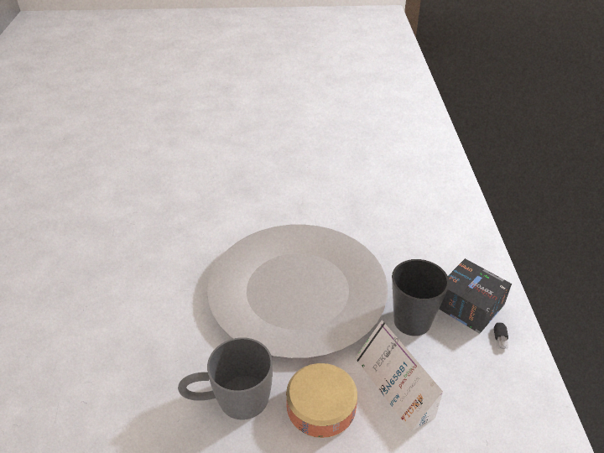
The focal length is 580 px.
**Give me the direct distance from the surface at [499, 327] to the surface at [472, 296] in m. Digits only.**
0.056

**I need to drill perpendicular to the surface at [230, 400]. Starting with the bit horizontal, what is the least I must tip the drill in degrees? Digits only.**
4

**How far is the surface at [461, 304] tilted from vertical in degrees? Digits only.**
1

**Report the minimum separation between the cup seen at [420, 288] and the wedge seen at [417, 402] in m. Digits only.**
0.034

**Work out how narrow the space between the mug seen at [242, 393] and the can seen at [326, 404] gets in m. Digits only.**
0.019

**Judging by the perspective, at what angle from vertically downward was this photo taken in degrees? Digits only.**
48

